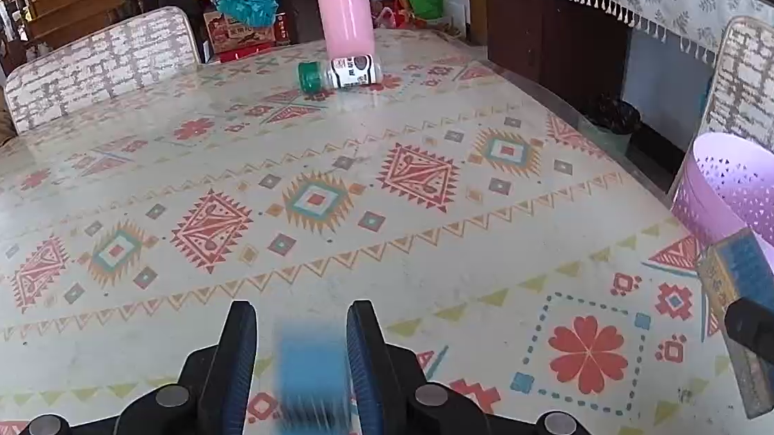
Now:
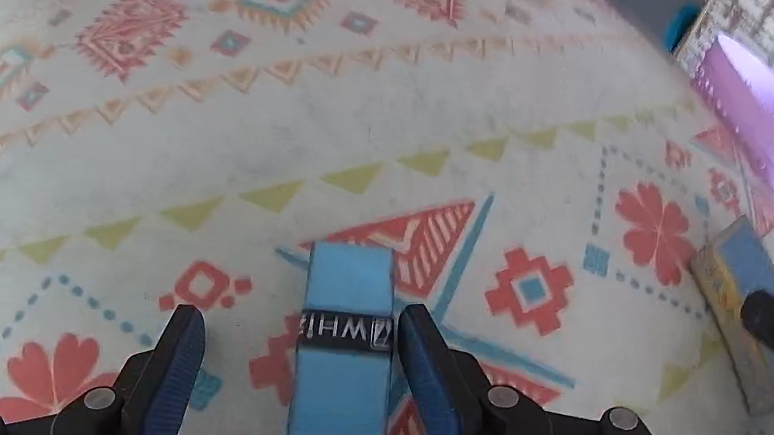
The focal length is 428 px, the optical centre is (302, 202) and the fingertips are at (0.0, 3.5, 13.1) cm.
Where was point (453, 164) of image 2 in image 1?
[423, 327]
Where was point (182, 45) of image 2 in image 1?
[249, 245]
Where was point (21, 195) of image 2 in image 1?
[146, 349]
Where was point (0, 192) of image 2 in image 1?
[129, 346]
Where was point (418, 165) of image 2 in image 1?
[399, 330]
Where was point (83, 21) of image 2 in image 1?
[175, 217]
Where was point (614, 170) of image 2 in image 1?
[554, 311]
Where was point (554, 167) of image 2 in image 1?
[501, 319]
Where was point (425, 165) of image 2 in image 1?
[404, 329]
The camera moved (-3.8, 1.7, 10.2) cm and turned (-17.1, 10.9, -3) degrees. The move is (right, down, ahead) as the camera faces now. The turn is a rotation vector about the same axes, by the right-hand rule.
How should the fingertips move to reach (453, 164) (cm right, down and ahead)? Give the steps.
Same point in image 1: (423, 327)
Lens distortion: small
With the camera's turn undone = (423, 327) rotated by (17.1, -10.9, 3) degrees = (332, 197)
Disparity in x = 332 - 453 = -121 px
Pixels from centre = 332 - 302 = 30 px
Depth = (focal length · move right - pixels from centre · move ahead) / disparity = (428 · (-3.8) - 30 · 10.2) / (-121) = (-1626.4 - 306) / (-121) = -1932.4 / (-121) = 16.0 cm
Right of the camera ≈ 5.9 cm
Down from the camera ≈ -1.5 cm
Offset = (right, down, depth) - fingertips = (5.9, -1.5, 16.0) - (0.0, 3.5, 13.1) = (5.9, -5.0, 2.9) cm
Is that point where the fingertips would close? no
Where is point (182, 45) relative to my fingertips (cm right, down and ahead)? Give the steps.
Same point in image 1: (249, 245)
Lens distortion: too large to triangulate
Depth by eye ≈ 21.3 cm
Right of the camera ≈ -6.5 cm
Down from the camera ≈ -8.5 cm
Offset = (right, down, depth) - fingertips = (-6.5, -8.5, 21.3) - (0.0, 3.5, 13.1) = (-6.5, -12.0, 8.2) cm
Is that point where the fingertips would close? no
